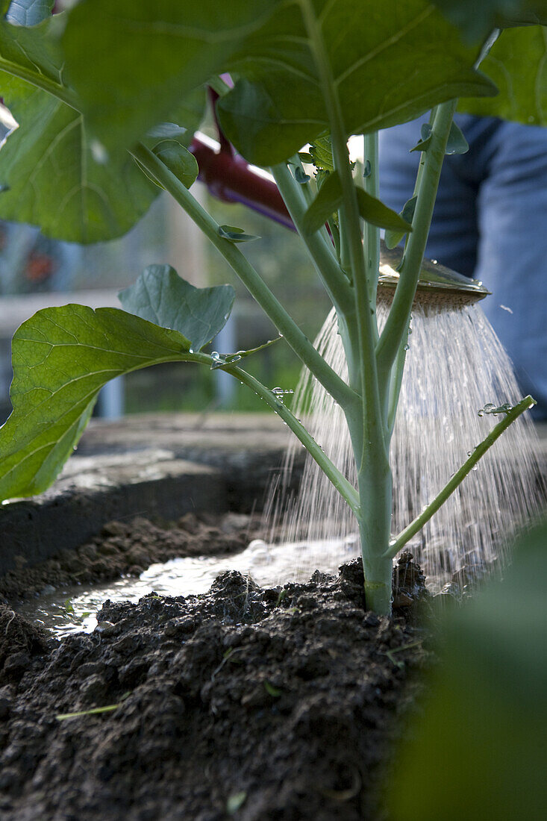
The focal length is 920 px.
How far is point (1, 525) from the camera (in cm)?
91.0
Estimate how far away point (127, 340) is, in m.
0.731
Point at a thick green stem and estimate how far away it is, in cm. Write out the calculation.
Position in the image: (416, 240)
Endpoints: (383, 378), (450, 100)
Size in the image = sqrt((450 - 383)**2 + (378 - 100)**2) = 286 px
True size ~ 20.4 cm
Distance from the camera = focal length * true size / size in the image = 920 * 20.4 / 286 = 65.6 cm
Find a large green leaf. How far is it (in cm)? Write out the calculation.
Position in the image: (179, 304)
Endpoints: (125, 288), (226, 319)
Size in the image = sqrt((226 - 125)**2 + (319 - 288)**2) = 106 px
True size ~ 9.3 cm
Distance from the camera = focal length * true size / size in the image = 920 * 9.3 / 106 = 80.7 cm
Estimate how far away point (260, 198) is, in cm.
115.0
